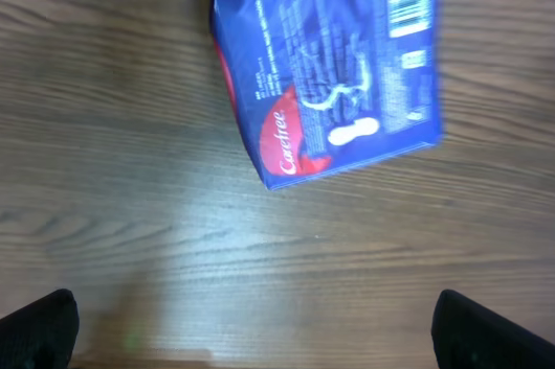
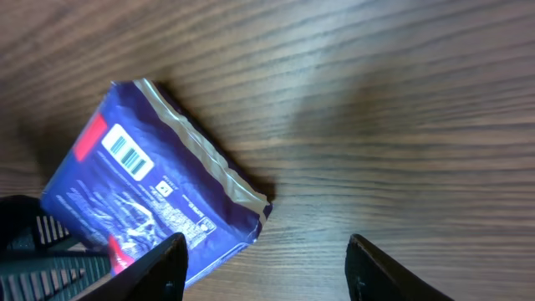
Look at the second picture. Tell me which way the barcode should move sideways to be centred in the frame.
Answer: Right.
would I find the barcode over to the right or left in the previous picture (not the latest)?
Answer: Right.
